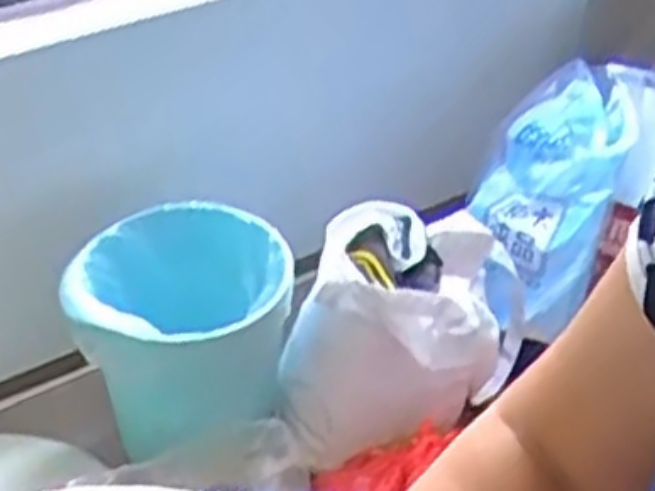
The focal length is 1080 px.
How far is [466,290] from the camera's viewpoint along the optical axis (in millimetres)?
1191

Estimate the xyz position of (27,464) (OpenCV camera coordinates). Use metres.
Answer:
(-0.346, 0.253, 1.237)

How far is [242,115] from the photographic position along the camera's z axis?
143.2 cm

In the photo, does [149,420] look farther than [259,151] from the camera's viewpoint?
No

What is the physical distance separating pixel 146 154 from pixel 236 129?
0.125m

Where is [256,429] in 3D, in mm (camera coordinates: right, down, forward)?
(-78, 200, 1172)

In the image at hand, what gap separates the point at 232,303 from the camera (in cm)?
116.8

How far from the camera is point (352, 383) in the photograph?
1.155 meters

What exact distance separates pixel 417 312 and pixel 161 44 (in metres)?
0.435

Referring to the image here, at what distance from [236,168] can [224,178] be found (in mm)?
25

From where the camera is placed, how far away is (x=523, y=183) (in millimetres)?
1358

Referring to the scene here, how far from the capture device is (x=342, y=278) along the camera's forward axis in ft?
3.636

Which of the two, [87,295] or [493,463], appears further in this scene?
[87,295]

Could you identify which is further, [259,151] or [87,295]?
[259,151]

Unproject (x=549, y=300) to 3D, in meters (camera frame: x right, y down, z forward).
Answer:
(0.264, 0.066, 1.286)

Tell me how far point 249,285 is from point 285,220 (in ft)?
1.216

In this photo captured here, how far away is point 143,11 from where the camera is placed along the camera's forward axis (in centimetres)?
118.4

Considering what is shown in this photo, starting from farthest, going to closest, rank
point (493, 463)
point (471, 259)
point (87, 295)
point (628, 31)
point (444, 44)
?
point (628, 31) > point (444, 44) > point (471, 259) > point (87, 295) > point (493, 463)

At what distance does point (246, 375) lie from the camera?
129.4 cm

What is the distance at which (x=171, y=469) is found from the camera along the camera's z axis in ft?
3.699

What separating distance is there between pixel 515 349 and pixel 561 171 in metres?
0.222

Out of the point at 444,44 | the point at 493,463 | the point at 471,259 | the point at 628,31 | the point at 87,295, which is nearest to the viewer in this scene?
the point at 493,463

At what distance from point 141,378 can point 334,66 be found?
1.643 feet
